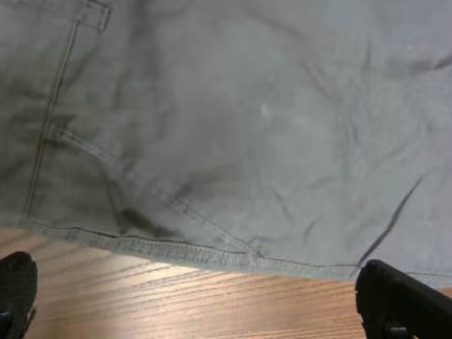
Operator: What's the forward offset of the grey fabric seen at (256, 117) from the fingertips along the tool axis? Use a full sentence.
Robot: The grey fabric seen at (256, 117) lies ahead of the gripper tips, along the gripper axis, by 0.128 m.
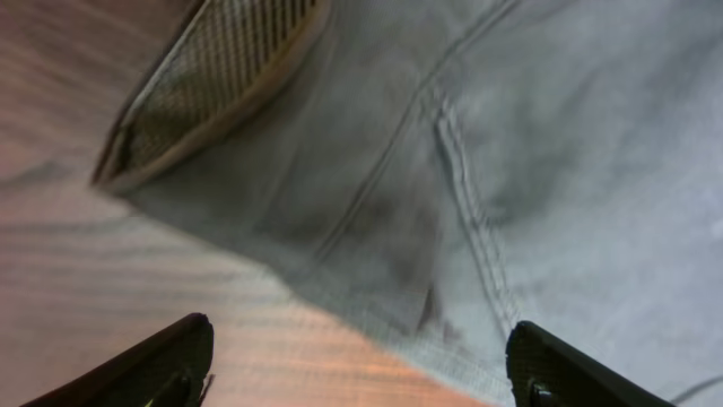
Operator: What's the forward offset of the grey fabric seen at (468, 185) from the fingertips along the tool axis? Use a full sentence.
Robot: The grey fabric seen at (468, 185) lies ahead of the gripper tips, along the gripper axis, by 0.033 m.
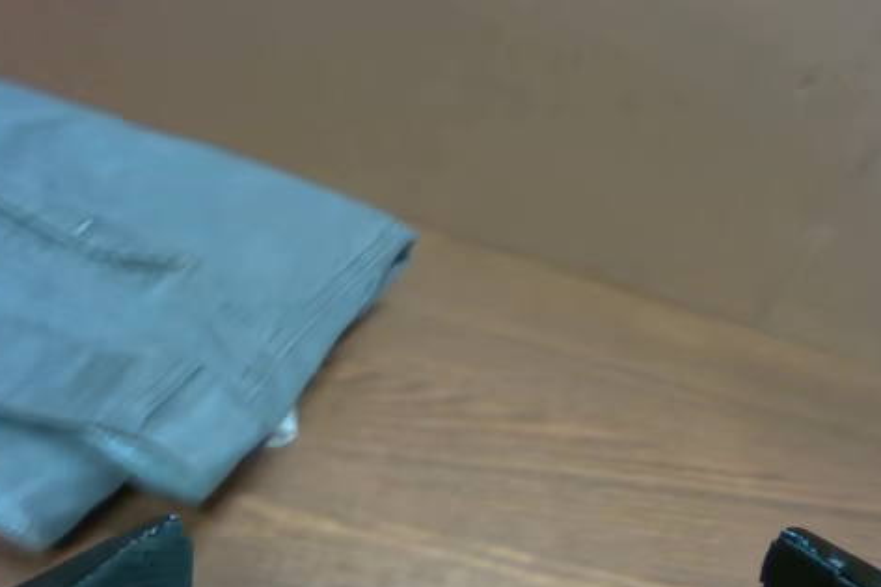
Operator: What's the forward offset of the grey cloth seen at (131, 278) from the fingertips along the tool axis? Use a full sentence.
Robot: The grey cloth seen at (131, 278) lies ahead of the gripper tips, along the gripper axis, by 0.197 m.
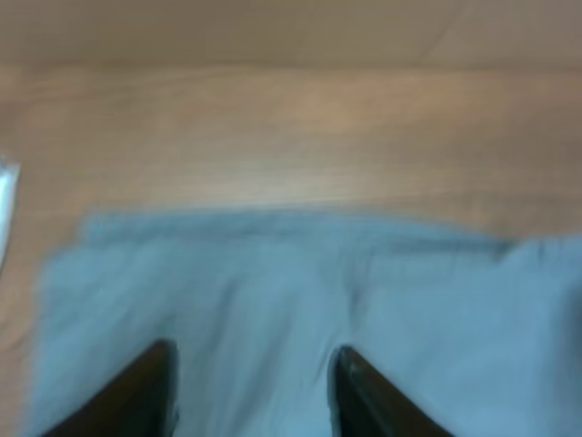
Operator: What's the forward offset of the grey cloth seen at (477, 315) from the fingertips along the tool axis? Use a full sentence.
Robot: The grey cloth seen at (477, 315) lies ahead of the gripper tips, along the gripper axis, by 0.227 m.
